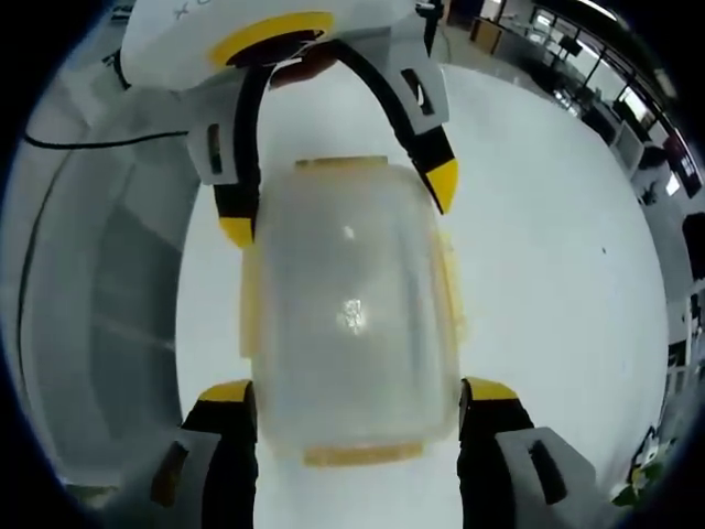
[request] Which is nearer to the camera, would you say: point <334, 224> or point <387, 132>?
[reply] Point <334, 224>
[request] camera to point <484, 252> distance pls
[reply] About 0.202 m
[request] I need the actual distance from point <387, 132> to point <484, 252>, not the on-screen one.
[reply] About 0.182 m
[request] Estimate depth: point <396, 368>.
[reply] About 0.145 m
[request] Tell me if point <487, 347> is beyond 0.34 m from the camera. True or false?
[reply] False
[request] What's the camera depth reading for point <488, 257>?
[reply] About 0.200 m
[request] Find the real distance, not the image one, between point <272, 363> and point <396, 368>.
[reply] About 0.083 m
